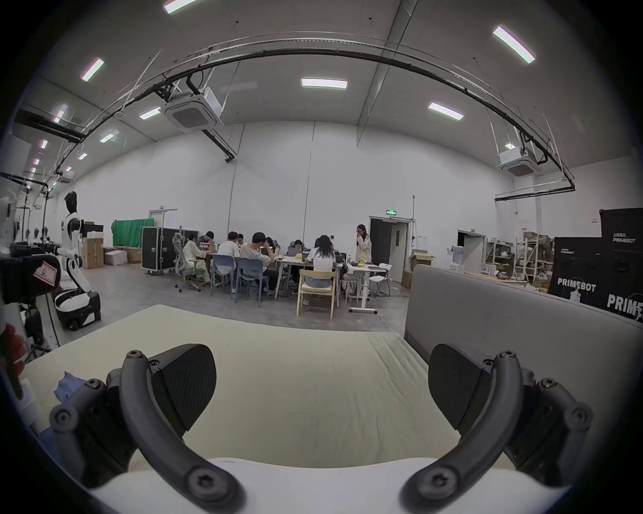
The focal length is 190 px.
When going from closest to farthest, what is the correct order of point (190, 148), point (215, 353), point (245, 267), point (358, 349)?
point (215, 353) → point (358, 349) → point (245, 267) → point (190, 148)

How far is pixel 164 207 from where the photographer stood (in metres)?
5.68

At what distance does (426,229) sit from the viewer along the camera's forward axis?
6.07 meters

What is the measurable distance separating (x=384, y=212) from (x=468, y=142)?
15.462ft

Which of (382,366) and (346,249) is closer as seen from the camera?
(382,366)

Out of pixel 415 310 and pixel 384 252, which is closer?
pixel 415 310

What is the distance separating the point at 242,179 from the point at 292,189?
5.875 ft

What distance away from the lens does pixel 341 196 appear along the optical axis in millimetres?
5897

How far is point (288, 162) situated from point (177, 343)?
614.8cm

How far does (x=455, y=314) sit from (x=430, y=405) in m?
0.42

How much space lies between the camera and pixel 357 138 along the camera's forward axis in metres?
5.74

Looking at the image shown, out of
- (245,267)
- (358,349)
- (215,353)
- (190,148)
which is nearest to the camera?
(215,353)

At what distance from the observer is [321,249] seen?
114.98 inches

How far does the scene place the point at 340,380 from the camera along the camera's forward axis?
735 millimetres

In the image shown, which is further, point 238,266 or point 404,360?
point 238,266

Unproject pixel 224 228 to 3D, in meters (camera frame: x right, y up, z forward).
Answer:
(-3.248, 0.977, 5.834)

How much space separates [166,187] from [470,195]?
1233.2cm

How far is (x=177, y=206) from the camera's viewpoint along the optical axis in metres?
5.71

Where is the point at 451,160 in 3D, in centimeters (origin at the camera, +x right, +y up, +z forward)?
(525.9, 394.0, 589.2)

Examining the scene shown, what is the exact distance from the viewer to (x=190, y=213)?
18.870 feet

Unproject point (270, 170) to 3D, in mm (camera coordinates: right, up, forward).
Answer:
(-1677, 2869, 5765)

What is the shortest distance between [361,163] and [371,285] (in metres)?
4.04

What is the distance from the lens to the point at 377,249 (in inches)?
265.62
